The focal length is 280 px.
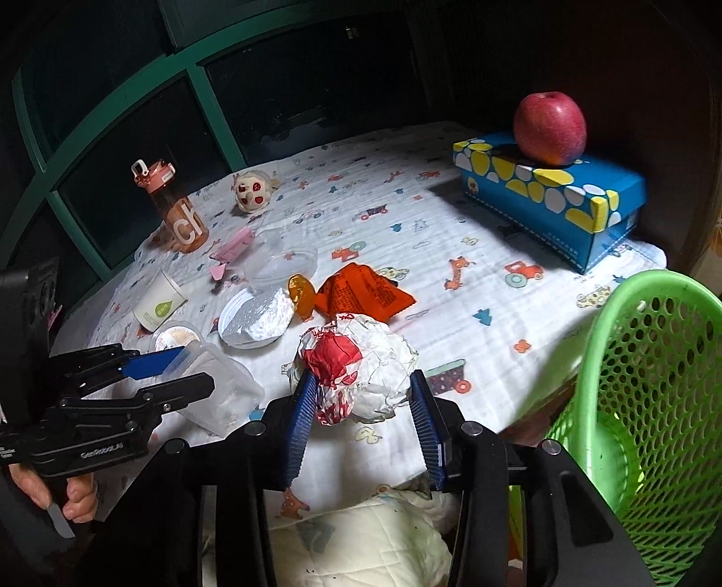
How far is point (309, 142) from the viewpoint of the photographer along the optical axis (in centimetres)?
65.9

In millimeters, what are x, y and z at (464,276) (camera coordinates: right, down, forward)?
(102, -30, 259)

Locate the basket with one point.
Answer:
(650,325)

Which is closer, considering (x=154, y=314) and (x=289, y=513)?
(x=289, y=513)

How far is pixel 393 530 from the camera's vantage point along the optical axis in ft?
0.72

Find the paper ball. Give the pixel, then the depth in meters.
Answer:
(356, 367), 0.111 meters

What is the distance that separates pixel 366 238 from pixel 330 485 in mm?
284

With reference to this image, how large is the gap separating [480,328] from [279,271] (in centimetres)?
24.2

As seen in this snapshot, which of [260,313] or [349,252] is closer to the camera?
[260,313]

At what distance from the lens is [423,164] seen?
47.7 centimetres

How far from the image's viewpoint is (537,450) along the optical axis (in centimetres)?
6.2

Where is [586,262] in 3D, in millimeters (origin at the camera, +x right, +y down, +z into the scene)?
(218, -43, 200)

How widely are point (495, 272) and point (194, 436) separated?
1.102ft

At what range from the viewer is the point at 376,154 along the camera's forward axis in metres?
0.58

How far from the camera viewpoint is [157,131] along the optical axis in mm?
478

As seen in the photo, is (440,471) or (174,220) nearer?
(440,471)

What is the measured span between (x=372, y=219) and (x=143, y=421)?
355 mm

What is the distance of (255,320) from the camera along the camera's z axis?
0.740 ft

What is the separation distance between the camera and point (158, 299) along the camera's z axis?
33.3cm
